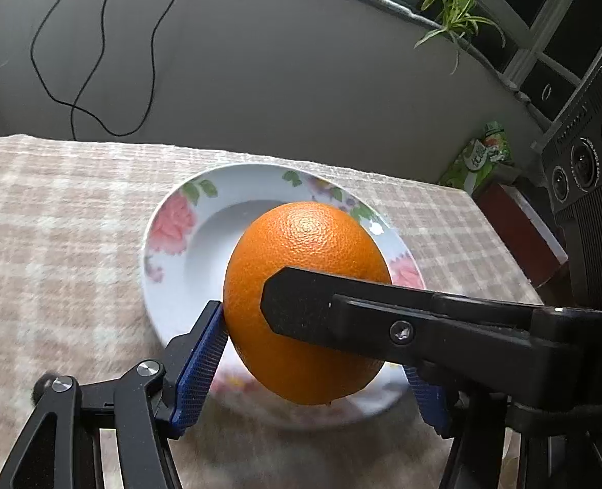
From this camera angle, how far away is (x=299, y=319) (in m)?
0.08

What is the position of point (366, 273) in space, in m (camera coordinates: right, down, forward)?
(0.022, 0.010, 0.105)

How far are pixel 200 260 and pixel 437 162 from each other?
81.7cm

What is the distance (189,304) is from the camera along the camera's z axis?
0.493 ft

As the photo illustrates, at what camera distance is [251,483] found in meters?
0.12

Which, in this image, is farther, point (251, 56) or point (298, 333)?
point (251, 56)

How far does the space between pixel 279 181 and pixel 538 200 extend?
1054 millimetres

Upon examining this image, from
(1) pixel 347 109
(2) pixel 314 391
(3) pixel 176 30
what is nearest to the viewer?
(2) pixel 314 391

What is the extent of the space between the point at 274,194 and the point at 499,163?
0.77m

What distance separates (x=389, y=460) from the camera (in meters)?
0.15

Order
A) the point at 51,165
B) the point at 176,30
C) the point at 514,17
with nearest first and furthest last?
the point at 51,165
the point at 176,30
the point at 514,17

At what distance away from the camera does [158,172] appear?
0.23 meters

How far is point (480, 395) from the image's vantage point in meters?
0.06

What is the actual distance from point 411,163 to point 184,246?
75.1 cm

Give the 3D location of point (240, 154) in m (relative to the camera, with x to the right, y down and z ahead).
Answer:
(-0.057, -0.083, 0.283)

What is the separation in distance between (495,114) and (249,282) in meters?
0.92

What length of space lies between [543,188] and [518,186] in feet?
0.77

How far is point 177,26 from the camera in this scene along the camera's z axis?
14.40 inches

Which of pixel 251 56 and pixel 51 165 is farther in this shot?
pixel 251 56

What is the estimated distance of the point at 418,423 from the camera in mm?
169

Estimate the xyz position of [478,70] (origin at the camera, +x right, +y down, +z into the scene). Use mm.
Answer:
(426, -411, 583)

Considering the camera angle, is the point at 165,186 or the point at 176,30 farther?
the point at 176,30

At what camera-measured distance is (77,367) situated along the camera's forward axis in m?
0.12
